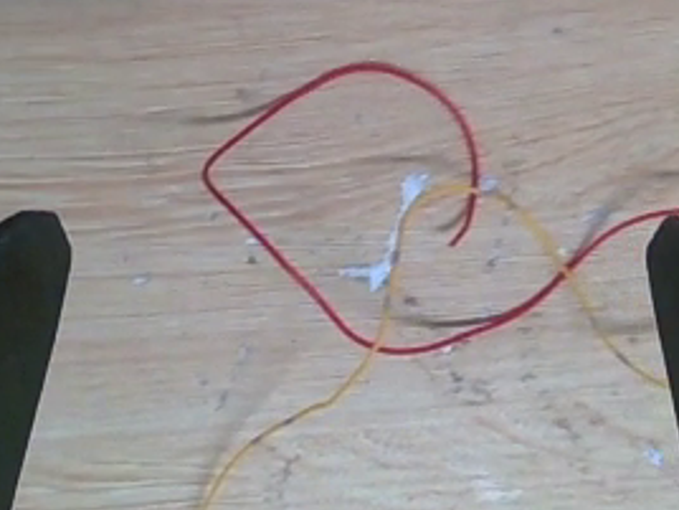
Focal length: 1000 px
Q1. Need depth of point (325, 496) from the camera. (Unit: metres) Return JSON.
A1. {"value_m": 0.316}

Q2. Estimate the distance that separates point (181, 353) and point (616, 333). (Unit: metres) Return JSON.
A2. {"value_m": 0.141}

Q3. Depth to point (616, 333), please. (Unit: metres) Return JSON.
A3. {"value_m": 0.330}

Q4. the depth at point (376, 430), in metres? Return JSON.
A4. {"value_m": 0.317}

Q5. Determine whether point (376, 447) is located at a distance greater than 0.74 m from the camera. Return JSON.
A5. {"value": false}

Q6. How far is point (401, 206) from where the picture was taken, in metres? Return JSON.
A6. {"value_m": 0.311}

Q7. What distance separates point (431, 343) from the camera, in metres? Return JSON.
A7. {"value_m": 0.318}

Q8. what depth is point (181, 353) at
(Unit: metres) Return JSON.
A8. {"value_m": 0.303}

